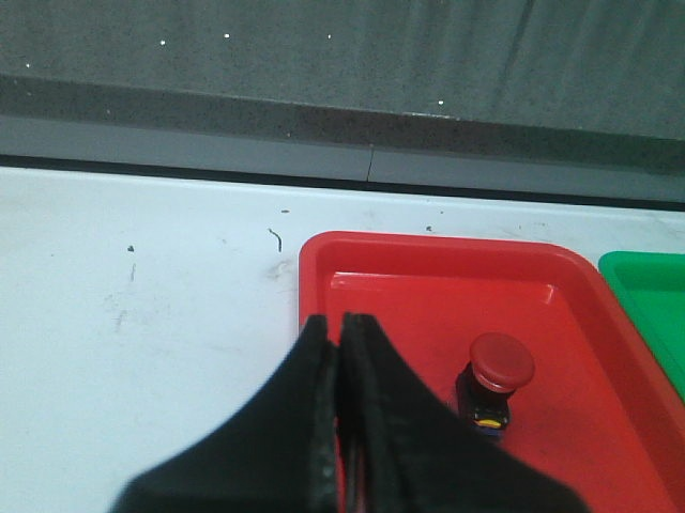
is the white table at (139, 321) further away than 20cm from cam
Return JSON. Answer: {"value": true}
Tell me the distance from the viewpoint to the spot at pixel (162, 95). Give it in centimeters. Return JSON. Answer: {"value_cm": 49.3}
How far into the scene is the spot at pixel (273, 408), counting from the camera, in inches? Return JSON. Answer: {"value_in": 3.1}
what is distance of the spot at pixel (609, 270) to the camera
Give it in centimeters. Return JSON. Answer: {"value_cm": 47.0}
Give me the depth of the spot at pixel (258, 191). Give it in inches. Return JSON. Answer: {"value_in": 21.7}
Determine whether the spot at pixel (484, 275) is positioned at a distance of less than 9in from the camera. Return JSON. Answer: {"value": false}
